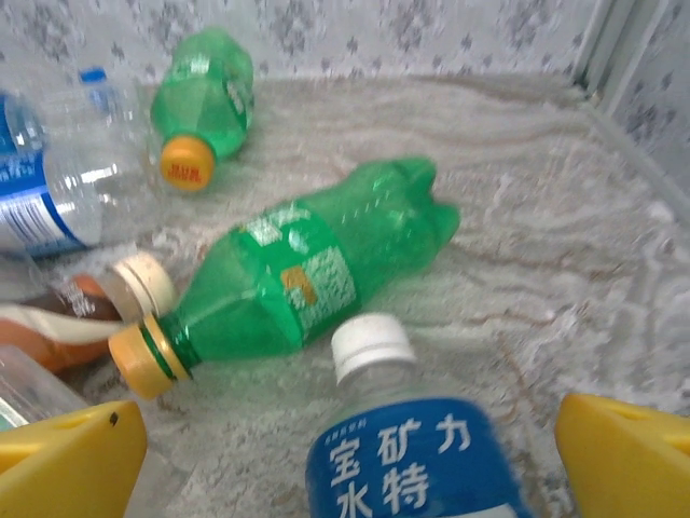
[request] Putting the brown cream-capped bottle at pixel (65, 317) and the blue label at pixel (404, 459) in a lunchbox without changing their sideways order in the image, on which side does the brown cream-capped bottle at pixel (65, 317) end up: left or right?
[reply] left
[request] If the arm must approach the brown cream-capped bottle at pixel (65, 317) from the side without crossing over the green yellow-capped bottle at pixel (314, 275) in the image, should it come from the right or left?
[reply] left
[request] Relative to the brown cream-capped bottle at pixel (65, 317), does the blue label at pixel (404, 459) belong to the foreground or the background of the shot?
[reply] the foreground
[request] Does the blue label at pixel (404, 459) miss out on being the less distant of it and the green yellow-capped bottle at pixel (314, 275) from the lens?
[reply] no
